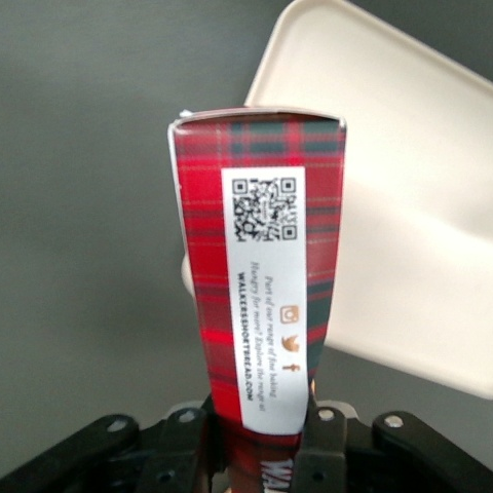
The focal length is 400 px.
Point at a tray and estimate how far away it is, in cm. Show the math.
Location: (450, 297)
Edge pixels: (328, 344), (479, 76)
Size in pixels = √((479 − 328)² + (344 − 76)²) = 308 px
Real size ≈ 27.0 cm
Distance = focal length × real size ÷ size in pixels = 400 × 27.0 ÷ 308 = 35.1 cm
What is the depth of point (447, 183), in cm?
35.0
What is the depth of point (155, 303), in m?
0.365
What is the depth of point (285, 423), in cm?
11.5
